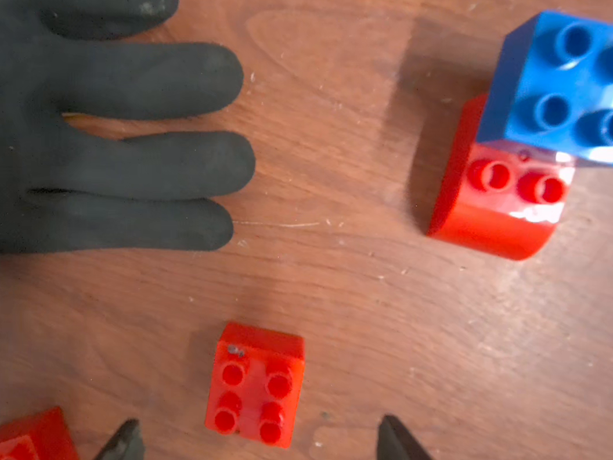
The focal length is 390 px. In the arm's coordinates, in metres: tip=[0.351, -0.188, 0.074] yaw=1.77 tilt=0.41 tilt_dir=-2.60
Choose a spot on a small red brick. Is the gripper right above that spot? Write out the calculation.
Small red brick: at (253, 387)
Spot straight below the gripper: (284, 339)
Error right in the image ≈ -0.010 m
Error up in the image ≈ -0.015 m
Image right, in the arm's axes = (cos(yaw), sin(yaw)) = (cos(1.77), sin(1.77)) = (-0.198, 0.980)
Image up, in the arm's axes = (-sin(yaw), cos(yaw)) = (-0.980, -0.198)
Move = error right · image right + error up · image up = -0.010 · (-0.198, 0.980) + (-0.015) · (-0.980, -0.198) = (0.017, -0.007) m
New position = tip + move = (0.351, -0.188) + (0.017, -0.007) = (0.368, -0.195) m
Length of the move = √(0.017² + (-0.007)²) = 0.018 m
Lined up (within 0.02 m)? 0.018 < 0.02, so yes
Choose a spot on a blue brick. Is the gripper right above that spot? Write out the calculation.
Blue brick: at (571, 87)
Spot straight below the gripper: (284, 339)
Error right in the image ≈ 0.078 m
Error up in the image ≈ 0.078 m
Image right, in the arm's axes = (cos(yaw), sin(yaw)) = (cos(1.77), sin(1.77)) = (-0.198, 0.980)
Image up, in the arm's axes = (-sin(yaw), cos(yaw)) = (-0.980, -0.198)
Move = error right · image right + error up · image up = 0.078 · (-0.198, 0.980) + 0.078 · (-0.980, -0.198) = (-0.092, 0.061) m
New position = tip + move = (0.351, -0.188) + (-0.092, 0.061) = (0.259, -0.127) m
Length of the move = √((-0.092)² + 0.061²) = 0.110 m
Lined up (within 0.02 m)? 0.110 ≥ 0.02, so no
